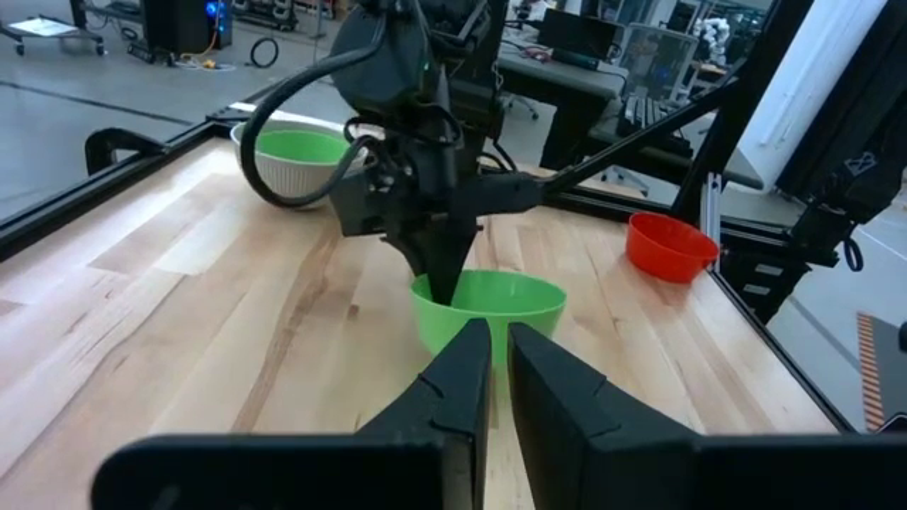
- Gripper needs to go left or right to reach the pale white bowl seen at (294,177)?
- Left
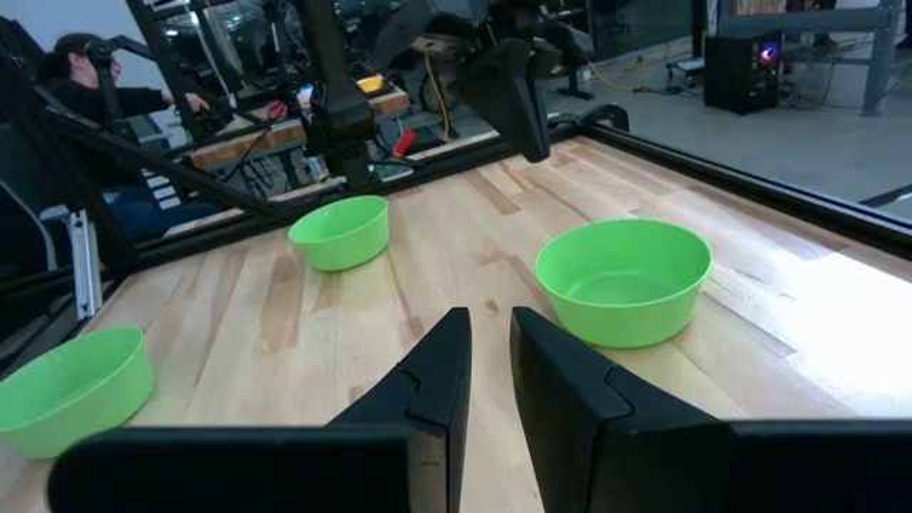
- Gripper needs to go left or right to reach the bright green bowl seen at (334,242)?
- Left
